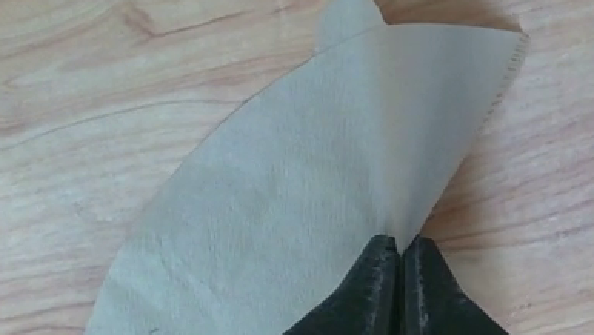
the spot at pixel (x=379, y=188) depth value (centimetres) = 14
shallower of the spot at pixel (x=411, y=34) and the spot at pixel (x=131, y=160) = spot at pixel (x=411, y=34)
the spot at pixel (x=433, y=139) z-depth (centimetres) = 14
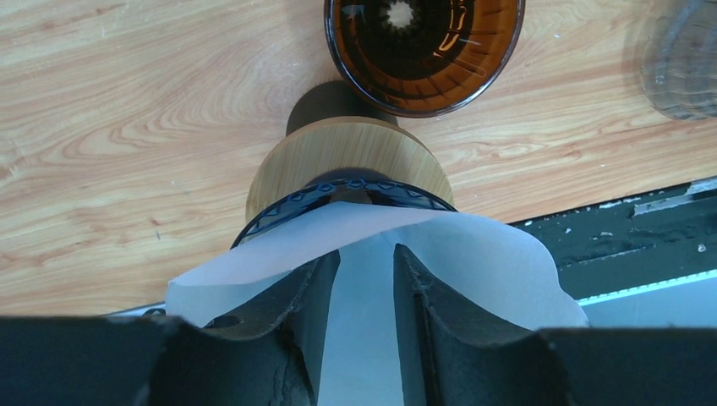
the spot at pixel (x=412, y=64) depth value (centimetres) = 25
shallower of the spot at pixel (x=440, y=133) and the spot at pixel (x=209, y=370) = spot at pixel (x=209, y=370)
the spot at pixel (x=611, y=123) z-depth (centimetres) = 31
